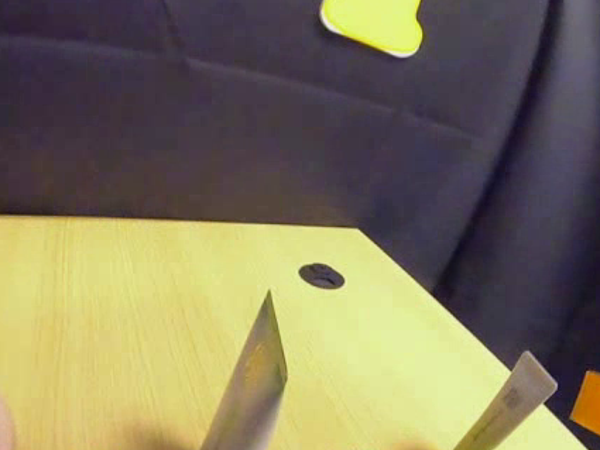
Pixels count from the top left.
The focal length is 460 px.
Operator: camera to the spot at pixel (535, 90) distance pls
Robot: ~652 mm
Operator: Find the distance between the light wooden table at (122, 308) and the camera.
Robot: ~376 mm
Operator: Please estimate how far the light wooden table at (122, 308) lies from the spot at pixel (98, 143).
Robot: ~206 mm
Operator: Is the spot at pixel (311, 62) out past 1000 mm from the camera? Answer yes or no.
Robot: no
Operator: How far from the spot at pixel (62, 116) is the spot at pixel (75, 308)?
Robot: ~223 mm
Operator: Check if the spot at pixel (75, 308) is closer to camera than the spot at pixel (98, 143). Answer yes or no.
Robot: yes
Operator: Is the spot at pixel (62, 116) nearer the camera than the spot at pixel (552, 165), or is it the reverse?
Robot: the spot at pixel (62, 116)
Operator: For this image, determine the depth of the spot at pixel (50, 93).
Robot: ~383 mm
